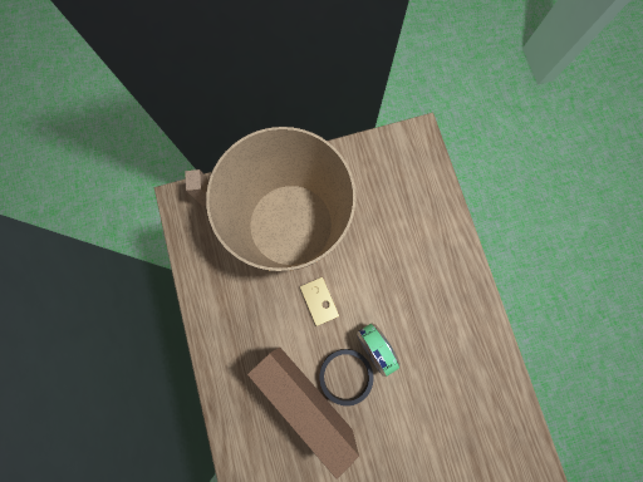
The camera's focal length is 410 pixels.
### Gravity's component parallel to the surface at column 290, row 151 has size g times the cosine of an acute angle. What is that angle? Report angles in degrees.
9

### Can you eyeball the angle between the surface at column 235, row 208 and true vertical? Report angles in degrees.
10

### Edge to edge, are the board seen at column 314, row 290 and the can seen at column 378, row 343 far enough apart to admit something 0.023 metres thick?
yep

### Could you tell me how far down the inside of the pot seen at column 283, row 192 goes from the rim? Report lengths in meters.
0.179

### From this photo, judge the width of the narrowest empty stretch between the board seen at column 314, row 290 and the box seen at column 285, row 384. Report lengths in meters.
0.071

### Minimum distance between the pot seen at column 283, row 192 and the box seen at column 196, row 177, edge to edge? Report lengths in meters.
0.051

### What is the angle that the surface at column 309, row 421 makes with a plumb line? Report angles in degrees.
90

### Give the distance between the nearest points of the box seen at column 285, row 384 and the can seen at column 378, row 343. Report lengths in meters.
0.098

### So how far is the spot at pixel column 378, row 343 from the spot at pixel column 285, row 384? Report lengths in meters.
0.161

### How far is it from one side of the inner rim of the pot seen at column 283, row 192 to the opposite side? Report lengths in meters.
0.207

